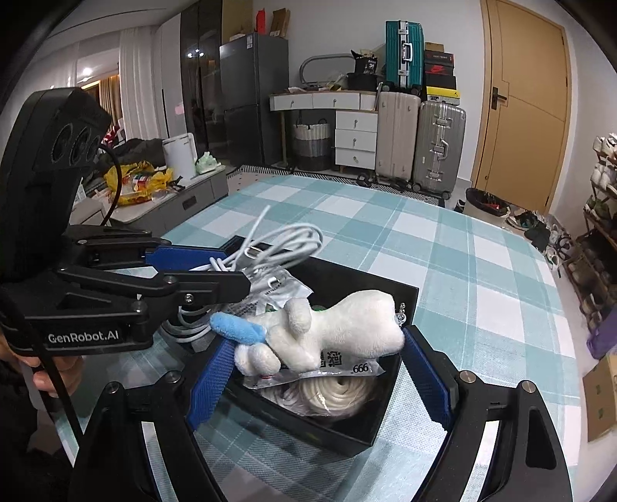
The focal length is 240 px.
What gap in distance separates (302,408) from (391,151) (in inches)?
72.42

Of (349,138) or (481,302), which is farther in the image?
(349,138)

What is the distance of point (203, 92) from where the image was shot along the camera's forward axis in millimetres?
1928

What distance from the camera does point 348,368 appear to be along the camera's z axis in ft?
0.424

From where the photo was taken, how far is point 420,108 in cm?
130.4

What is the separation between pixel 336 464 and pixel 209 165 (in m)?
1.177

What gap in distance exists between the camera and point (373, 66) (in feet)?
4.157

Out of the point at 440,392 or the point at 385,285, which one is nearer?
the point at 440,392

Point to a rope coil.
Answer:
(339,393)

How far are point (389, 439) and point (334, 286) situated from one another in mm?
135

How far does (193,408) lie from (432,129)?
181.9 centimetres

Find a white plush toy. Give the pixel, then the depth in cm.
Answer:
[331, 328], 11.0 cm

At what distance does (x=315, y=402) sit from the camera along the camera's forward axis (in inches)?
4.94

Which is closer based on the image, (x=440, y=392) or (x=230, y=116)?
(x=440, y=392)

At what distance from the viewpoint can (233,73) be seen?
5.217 ft

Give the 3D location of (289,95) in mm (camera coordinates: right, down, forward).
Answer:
(-264, -1461, 1611)

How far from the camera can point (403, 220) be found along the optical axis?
0.401 m

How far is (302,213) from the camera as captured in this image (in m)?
0.416

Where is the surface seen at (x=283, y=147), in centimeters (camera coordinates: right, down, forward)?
(-36.3, -119.4, 212.6)
